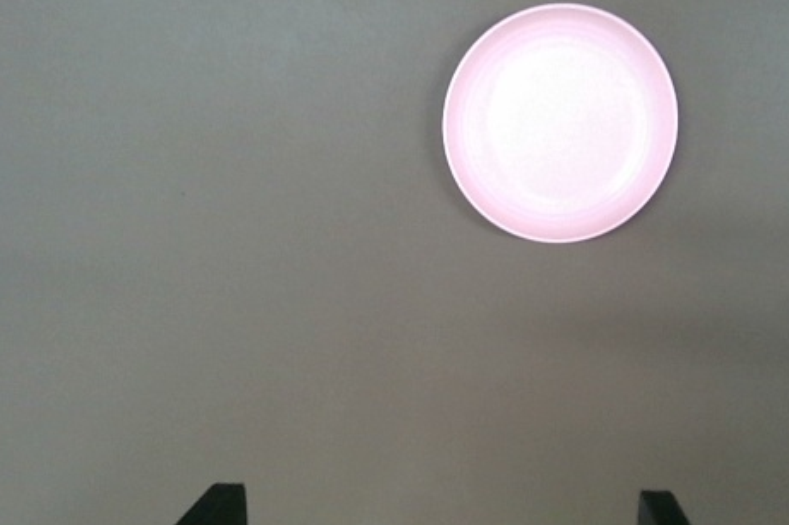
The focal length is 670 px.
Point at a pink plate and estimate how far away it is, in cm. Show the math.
Location: (560, 122)
Edges: (559, 4), (559, 243)
Span in pixels = 243 - 4 = 239 px
Real span ~ 19.8 cm
Distance = focal length * real span / span in pixels = 670 * 19.8 / 239 = 55.5 cm
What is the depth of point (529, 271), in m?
0.615
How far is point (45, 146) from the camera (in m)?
0.607
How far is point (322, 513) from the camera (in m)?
0.689
